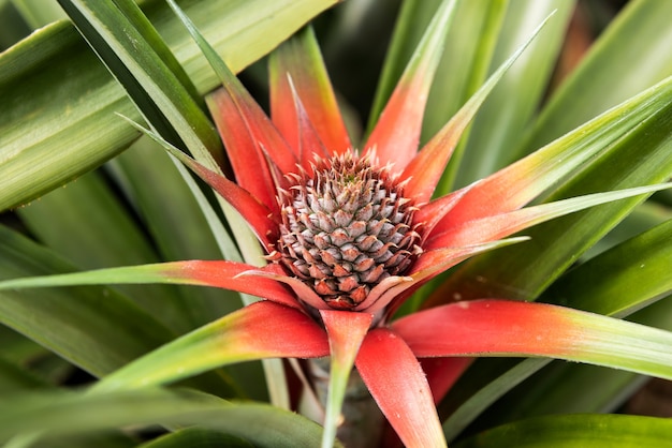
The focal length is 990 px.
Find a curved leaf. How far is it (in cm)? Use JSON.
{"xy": [225, 345], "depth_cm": 39.4}
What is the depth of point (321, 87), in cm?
52.4
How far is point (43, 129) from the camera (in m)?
0.487
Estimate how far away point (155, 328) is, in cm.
53.1
